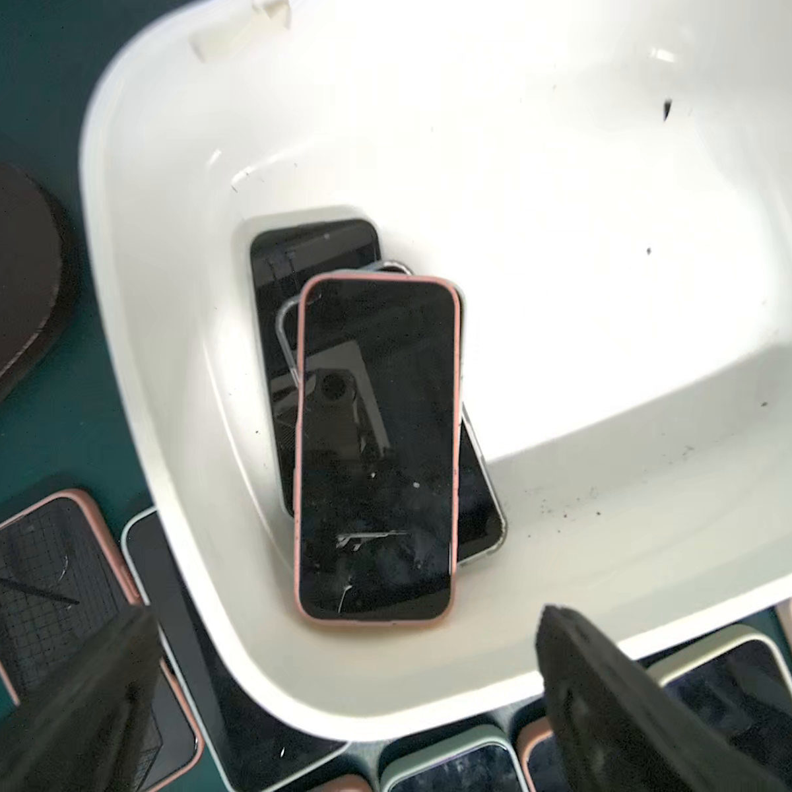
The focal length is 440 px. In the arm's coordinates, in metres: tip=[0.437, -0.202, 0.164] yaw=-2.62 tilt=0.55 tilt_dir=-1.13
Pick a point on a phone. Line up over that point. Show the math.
Phone: at (376, 499)
Going straight down, the gripper lands at: (339, 523)
Error right in the picture ≈ 0.016 m
Error up in the picture ≈ 0.010 m
Picture right, in the arm's axes = (cos(yaw), sin(yaw)) = (cos(-2.62), sin(-2.62)) = (-0.867, -0.498)
Picture up, in the arm's axes = (-sin(yaw), cos(yaw)) = (0.498, -0.867)
Move = error right × picture right + error up × picture up = 0.016 × (-0.867, -0.498) + 0.010 × (0.498, -0.867) = (-0.009, -0.017) m
Goal = tip + move = (0.437, -0.202) + (-0.009, -0.017) = (0.428, -0.219) m
Length of the move = √((-0.009)² + (-0.017)²) = 0.019 m
Lined up before moving (within 0.02 m)? 0.019 < 0.02, so yes
